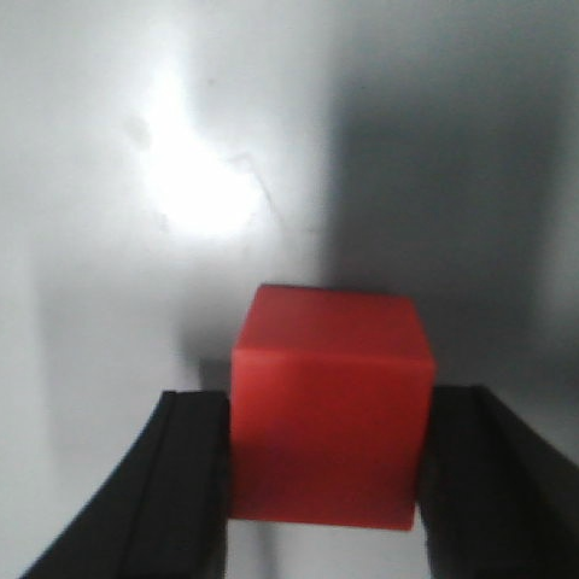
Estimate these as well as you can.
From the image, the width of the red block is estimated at 0.033 metres.
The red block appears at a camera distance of 0.099 metres.
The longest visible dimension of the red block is 0.047 metres.
